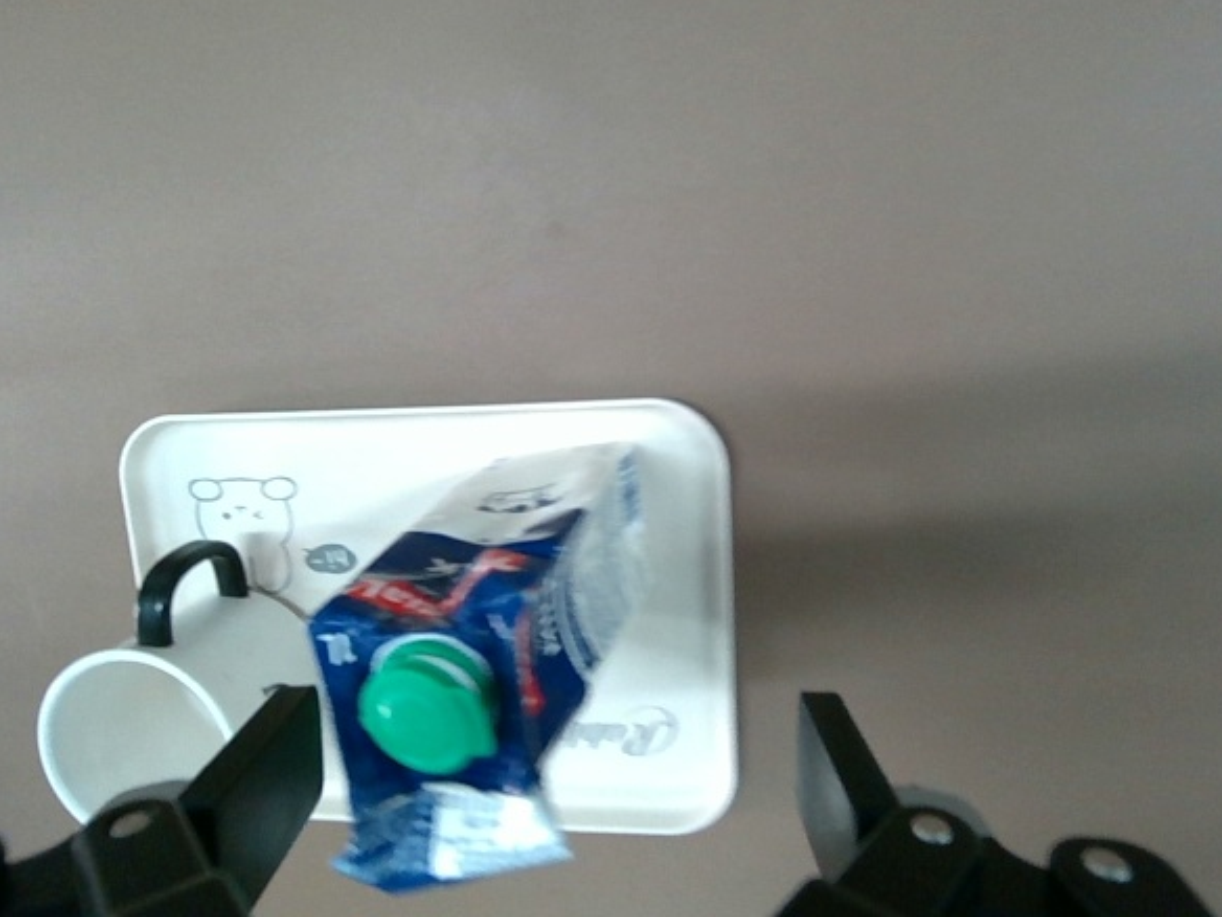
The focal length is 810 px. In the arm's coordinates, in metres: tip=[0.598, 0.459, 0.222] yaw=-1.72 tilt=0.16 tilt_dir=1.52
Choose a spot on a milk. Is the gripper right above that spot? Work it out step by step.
Milk: pixel (478, 645)
Going straight down, the gripper lands at: (666, 481)
Error right in the picture: about -0.022 m
Error up in the picture: about 0.009 m, after correcting for the viewing angle (in raw pixels, the point is below the landing spot)
Picture right, in the arm's axes = (cos(yaw), sin(yaw)) = (cos(-1.72), sin(-1.72)) = (-0.149, -0.989)
Picture up, in the arm's axes = (-sin(yaw), cos(yaw)) = (0.989, -0.149)
Move = error right * picture right + error up * picture up = -0.022 * (-0.149, -0.989) + 0.009 * (0.989, -0.149) = (0.012, 0.020) m
Target = tip + move = (0.598, 0.459) + (0.012, 0.020) = (0.610, 0.479) m
Length of the move = sqrt(0.012^2 + 0.020^2) = 0.023 m
Lined up (within 0.02 m)? 0.023 >= 0.02, so no
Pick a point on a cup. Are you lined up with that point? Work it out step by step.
Cup: pixel (130, 731)
Going straight down, the gripper lands at: (666, 481)
Error right in the picture: about -0.264 m
Error up in the picture: about -0.124 m
Picture right, in the arm's axes = (cos(yaw), sin(yaw)) = (cos(-1.72), sin(-1.72)) = (-0.149, -0.989)
Picture up, in the arm's axes = (-sin(yaw), cos(yaw)) = (0.989, -0.149)
Move = error right * picture right + error up * picture up = -0.264 * (-0.149, -0.989) + (-0.124) * (0.989, -0.149) = (-0.083, 0.280) m
Target = tip + move = (0.598, 0.459) + (-0.083, 0.280) = (0.515, 0.739) m
Length of the move = sqrt((-0.083)^2 + 0.280^2) = 0.292 m
Lined up (within 0.02 m)? 0.292 >= 0.02, so no
